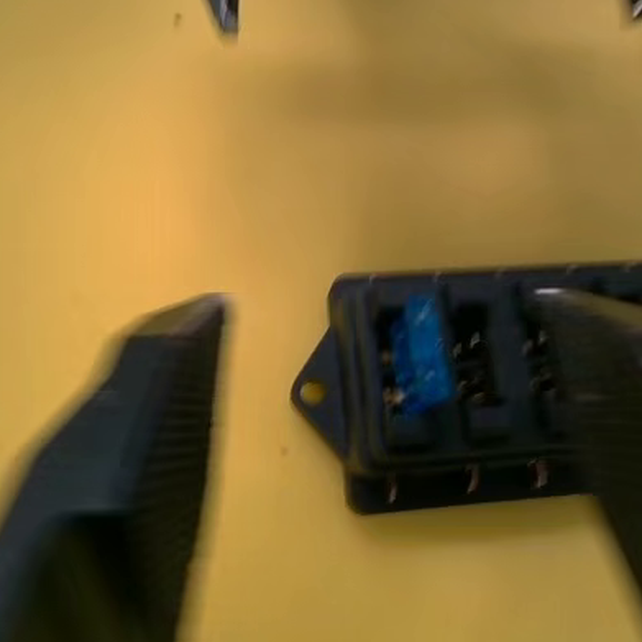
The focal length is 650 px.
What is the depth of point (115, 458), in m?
0.06
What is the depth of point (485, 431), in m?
0.12
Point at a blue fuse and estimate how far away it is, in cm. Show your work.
Position in the image: (419, 357)
Opposite edges: (409, 300), (428, 408)
Size in pixels = √((428 - 409)² + (408 - 300)²) = 110 px
True size ≈ 2.1 cm
Distance from the camera = focal length · true size / size in pixels = 650 · 2.1 / 110 = 12.4 cm
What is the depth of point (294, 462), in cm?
13.7
